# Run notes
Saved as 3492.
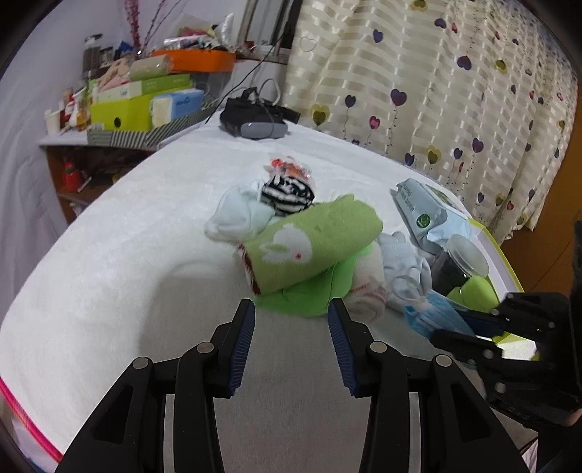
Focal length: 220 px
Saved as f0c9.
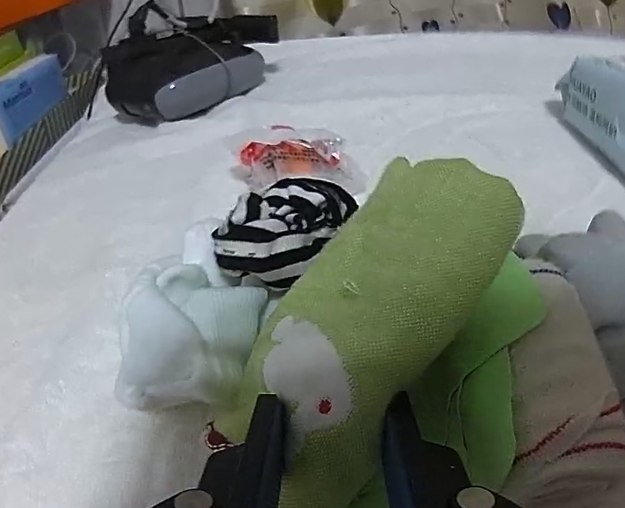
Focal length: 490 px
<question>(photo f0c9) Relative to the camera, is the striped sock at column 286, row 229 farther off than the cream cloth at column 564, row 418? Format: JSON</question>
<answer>{"result": true}</answer>
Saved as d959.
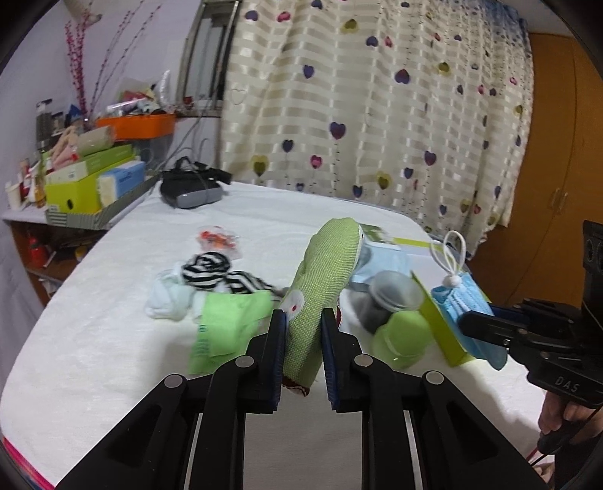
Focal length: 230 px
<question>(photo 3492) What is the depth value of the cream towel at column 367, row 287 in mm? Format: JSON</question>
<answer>{"result_mm": 156}</answer>
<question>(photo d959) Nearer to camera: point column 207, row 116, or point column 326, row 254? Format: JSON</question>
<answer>{"result": "point column 326, row 254"}</answer>
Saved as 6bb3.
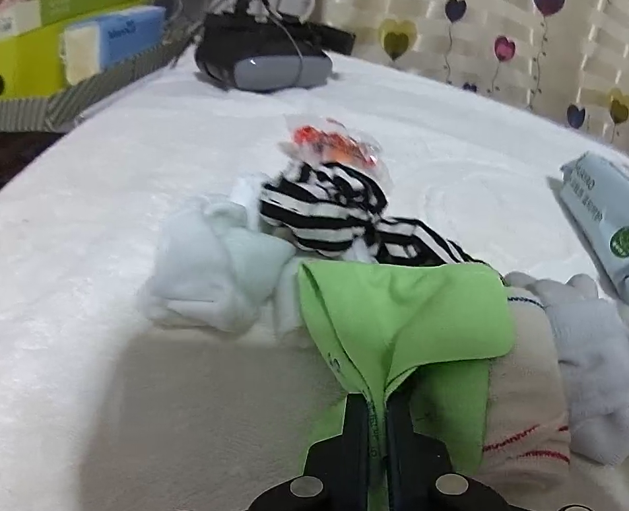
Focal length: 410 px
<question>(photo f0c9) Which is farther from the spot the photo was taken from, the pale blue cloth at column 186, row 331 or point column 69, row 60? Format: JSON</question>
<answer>{"result": "point column 69, row 60"}</answer>
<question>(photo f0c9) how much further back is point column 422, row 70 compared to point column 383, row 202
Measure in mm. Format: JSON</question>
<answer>{"result_mm": 298}</answer>
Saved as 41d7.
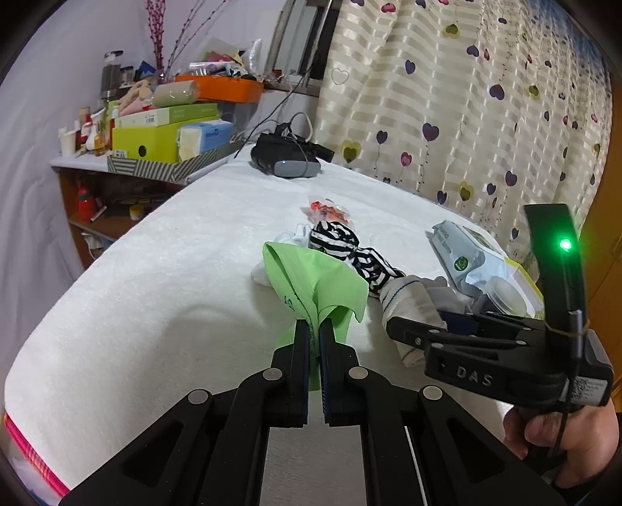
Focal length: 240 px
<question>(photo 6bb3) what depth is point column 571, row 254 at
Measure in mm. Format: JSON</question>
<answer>{"result_mm": 246}</answer>
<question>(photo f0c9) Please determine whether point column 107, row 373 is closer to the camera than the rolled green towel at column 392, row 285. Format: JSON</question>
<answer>{"result": false}</answer>
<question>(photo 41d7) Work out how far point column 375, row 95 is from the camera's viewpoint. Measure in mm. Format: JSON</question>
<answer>{"result_mm": 578}</answer>
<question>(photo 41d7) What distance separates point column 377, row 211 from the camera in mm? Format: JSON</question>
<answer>{"result_mm": 436}</answer>
